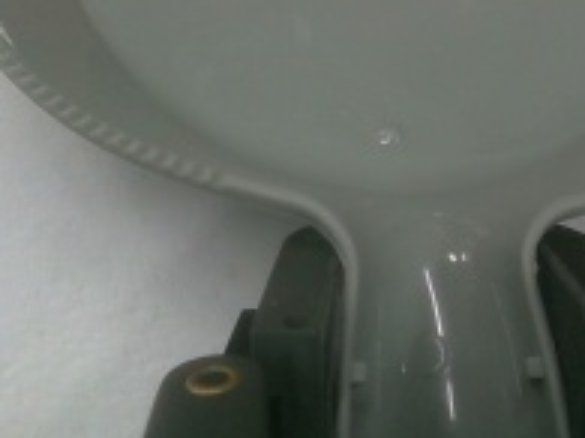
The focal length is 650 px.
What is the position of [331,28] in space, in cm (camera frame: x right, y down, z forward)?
(0.9, -4.2, 14.6)

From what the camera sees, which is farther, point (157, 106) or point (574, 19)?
point (574, 19)

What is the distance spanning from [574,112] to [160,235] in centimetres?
9.1

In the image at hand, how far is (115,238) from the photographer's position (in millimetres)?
130

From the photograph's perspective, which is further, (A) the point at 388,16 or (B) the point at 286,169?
(A) the point at 388,16

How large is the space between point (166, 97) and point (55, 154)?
0.082ft

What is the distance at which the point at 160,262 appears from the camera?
12.8 cm

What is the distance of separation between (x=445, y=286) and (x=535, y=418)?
21 mm

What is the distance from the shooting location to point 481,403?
7.5cm

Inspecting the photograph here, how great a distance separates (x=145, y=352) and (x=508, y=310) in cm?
6.8

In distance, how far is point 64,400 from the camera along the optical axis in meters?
0.117

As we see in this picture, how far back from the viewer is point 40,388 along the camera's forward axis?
0.118 m

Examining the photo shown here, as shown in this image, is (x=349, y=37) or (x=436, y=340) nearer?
(x=436, y=340)

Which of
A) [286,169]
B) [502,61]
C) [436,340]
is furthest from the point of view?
[502,61]

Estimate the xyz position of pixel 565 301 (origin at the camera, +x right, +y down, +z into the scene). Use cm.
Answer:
(3.4, 1.0, 7.8)

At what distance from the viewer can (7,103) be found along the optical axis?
0.464 feet

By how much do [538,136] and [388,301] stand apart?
66 millimetres

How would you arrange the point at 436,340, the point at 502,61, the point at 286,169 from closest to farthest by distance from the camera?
the point at 436,340
the point at 286,169
the point at 502,61

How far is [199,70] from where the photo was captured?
0.138 metres

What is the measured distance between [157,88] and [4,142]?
0.032 meters

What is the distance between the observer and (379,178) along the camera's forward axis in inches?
4.85

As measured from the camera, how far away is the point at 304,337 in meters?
0.073

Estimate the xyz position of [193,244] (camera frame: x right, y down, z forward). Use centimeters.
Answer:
(-1.9, 0.5, 12.9)
